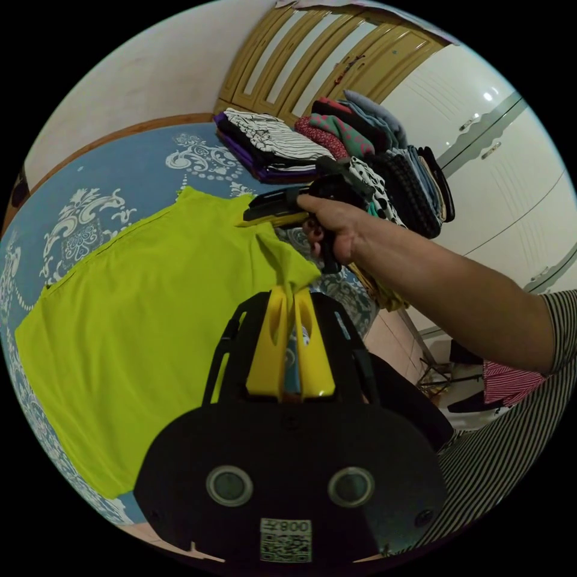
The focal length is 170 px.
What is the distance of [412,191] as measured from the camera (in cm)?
56.5

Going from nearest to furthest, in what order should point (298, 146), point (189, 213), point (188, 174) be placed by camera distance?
point (189, 213) → point (188, 174) → point (298, 146)

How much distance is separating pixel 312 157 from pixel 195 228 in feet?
1.49

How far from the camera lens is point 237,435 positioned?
1.64 inches

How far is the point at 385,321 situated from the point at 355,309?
1.28m

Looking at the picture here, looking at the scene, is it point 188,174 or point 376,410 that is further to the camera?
point 188,174

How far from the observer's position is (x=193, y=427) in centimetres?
4.2

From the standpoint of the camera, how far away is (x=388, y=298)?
400 mm

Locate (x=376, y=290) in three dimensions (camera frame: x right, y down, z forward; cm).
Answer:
(23.3, -0.8, 42.5)

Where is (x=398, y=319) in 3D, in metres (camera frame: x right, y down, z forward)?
(1.113, 0.270, 1.531)

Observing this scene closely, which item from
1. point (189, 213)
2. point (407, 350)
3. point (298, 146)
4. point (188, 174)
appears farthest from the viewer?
point (407, 350)

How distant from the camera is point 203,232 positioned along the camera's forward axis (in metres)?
0.27

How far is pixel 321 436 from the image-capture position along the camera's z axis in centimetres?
4.2

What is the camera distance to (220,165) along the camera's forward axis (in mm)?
400

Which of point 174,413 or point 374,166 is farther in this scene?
point 374,166

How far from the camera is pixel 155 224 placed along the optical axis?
241mm

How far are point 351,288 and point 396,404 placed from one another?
296 mm

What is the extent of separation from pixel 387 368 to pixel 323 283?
0.24 m

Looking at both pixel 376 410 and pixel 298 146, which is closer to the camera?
pixel 376 410

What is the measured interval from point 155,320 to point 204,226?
18.6 centimetres

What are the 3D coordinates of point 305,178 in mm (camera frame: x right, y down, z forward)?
(50, -398, 509)

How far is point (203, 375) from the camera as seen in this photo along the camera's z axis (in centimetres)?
20.6

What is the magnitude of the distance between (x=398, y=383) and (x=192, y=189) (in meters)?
0.61
